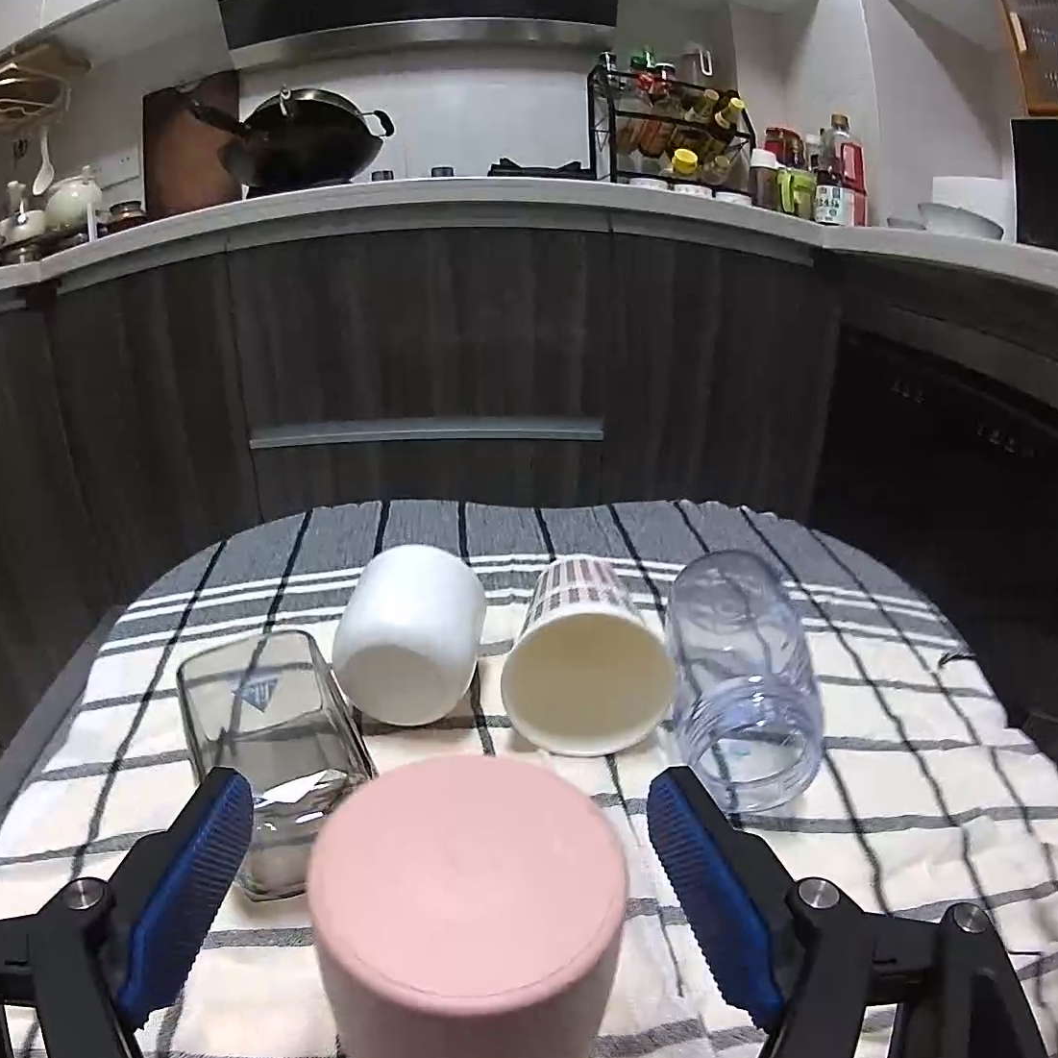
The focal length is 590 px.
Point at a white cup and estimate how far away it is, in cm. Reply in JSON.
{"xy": [407, 632], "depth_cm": 24.5}
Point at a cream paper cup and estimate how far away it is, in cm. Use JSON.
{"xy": [586, 668], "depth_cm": 23.9}
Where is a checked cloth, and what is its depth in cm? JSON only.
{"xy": [890, 879], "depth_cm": 17.9}
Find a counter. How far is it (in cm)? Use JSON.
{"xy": [456, 195], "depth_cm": 69.3}
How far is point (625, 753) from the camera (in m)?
0.258
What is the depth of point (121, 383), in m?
0.867
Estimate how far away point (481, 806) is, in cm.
10.8
